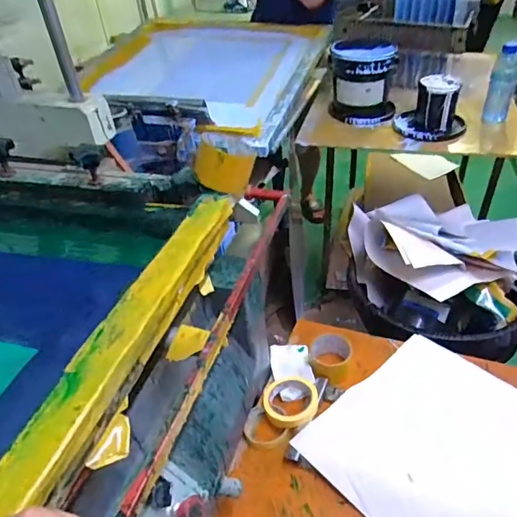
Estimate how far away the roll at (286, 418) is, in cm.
84.7
